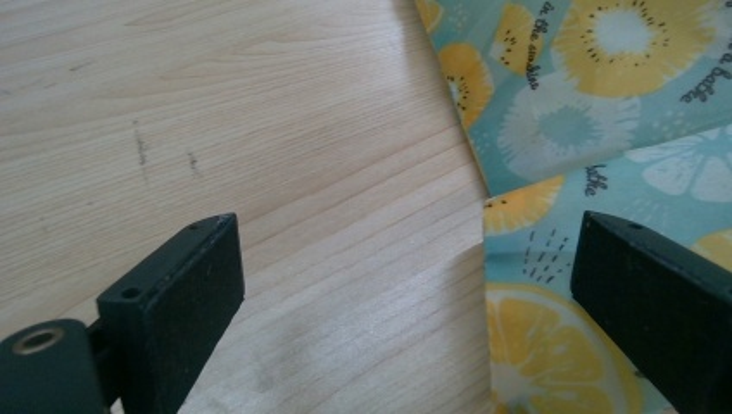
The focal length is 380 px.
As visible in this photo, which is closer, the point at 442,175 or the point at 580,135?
the point at 580,135

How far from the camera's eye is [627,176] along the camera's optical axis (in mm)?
115

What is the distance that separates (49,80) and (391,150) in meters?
0.186

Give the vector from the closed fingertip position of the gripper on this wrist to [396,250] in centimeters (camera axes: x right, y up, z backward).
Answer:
(0.2, -1.0, -3.5)

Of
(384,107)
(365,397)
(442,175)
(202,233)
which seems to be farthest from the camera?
(384,107)

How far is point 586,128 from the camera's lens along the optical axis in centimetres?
14.2

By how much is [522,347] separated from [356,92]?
0.138 metres

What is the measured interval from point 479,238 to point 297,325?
0.254 feet

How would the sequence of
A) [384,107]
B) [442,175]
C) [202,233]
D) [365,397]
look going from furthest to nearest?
[384,107], [442,175], [365,397], [202,233]

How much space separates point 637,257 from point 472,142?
0.104 meters

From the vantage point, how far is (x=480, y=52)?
170mm

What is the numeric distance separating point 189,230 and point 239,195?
78mm

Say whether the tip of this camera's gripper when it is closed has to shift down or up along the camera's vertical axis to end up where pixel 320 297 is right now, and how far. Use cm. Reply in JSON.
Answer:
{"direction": "down", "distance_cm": 2.6}

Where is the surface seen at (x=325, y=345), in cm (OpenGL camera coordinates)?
(-1.4, -4.8, -13.1)

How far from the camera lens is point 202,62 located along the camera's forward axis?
0.203 m

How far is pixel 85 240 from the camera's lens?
5.93 inches

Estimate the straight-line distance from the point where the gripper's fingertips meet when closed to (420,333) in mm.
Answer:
43

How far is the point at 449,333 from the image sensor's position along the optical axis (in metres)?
0.132

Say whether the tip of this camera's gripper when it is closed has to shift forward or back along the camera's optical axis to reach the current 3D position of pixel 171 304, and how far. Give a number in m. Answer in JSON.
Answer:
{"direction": "back", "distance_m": 0.048}

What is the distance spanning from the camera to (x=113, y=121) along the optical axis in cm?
18.2

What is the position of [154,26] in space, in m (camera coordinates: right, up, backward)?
(-0.125, 0.107, -0.220)

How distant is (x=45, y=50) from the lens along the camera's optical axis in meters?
0.209

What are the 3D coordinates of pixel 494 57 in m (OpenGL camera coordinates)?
(0.057, 0.066, -0.165)

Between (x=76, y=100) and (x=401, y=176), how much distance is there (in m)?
0.170

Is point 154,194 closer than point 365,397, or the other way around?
point 365,397

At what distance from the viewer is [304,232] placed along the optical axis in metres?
0.153
